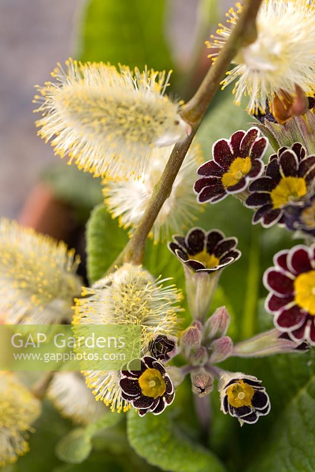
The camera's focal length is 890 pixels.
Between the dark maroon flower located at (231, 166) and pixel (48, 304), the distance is 7.5 centimeters.
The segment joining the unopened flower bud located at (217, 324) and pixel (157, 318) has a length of 1.8 centimeters.
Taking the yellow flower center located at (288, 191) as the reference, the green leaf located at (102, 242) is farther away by 6.4 centimeters.
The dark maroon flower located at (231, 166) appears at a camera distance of 22.8 centimeters.
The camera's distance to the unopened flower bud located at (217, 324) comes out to 23.8 centimeters.
